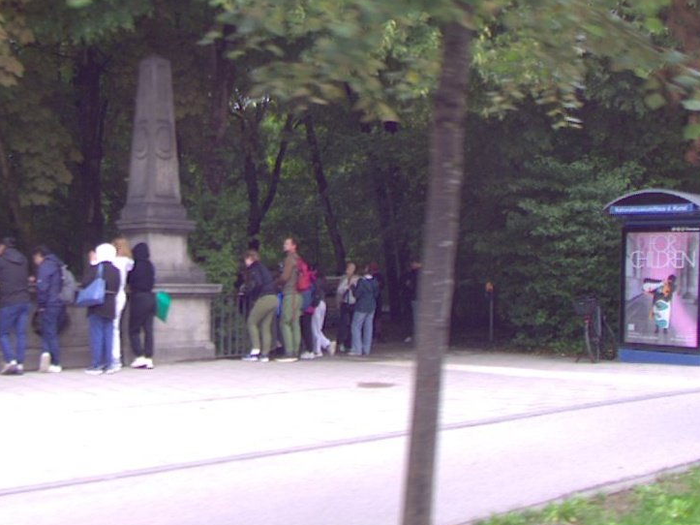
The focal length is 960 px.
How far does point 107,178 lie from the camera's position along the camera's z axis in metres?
19.4

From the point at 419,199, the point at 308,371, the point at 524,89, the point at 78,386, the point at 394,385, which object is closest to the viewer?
the point at 524,89

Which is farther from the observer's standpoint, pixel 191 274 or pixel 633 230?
pixel 633 230

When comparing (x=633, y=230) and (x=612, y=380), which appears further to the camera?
(x=633, y=230)

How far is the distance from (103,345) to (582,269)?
30.4ft

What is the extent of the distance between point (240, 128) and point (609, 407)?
27.6 feet

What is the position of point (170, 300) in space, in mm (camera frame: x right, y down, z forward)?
(-2442, 499, 12835)

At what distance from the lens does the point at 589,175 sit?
1826cm

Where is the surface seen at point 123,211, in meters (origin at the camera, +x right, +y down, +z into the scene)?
(-3.14, -0.68, 13.05)

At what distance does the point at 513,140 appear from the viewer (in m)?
18.4

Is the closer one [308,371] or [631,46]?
[631,46]

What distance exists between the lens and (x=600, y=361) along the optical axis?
15353 mm

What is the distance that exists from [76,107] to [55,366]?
25.6 feet

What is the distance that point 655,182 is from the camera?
17962mm

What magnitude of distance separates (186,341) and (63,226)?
27.1 feet

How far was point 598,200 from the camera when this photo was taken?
16.8 metres

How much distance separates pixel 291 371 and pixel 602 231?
7116 millimetres

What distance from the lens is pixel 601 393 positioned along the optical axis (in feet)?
34.0

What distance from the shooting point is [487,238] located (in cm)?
1859

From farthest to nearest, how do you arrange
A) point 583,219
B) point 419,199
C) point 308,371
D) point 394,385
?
point 419,199 > point 583,219 > point 308,371 > point 394,385

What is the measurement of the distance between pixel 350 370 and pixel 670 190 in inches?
277

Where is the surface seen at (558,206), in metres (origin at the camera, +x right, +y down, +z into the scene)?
(3.51, -0.91, 17.20)

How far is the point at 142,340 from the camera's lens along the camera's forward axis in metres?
12.5
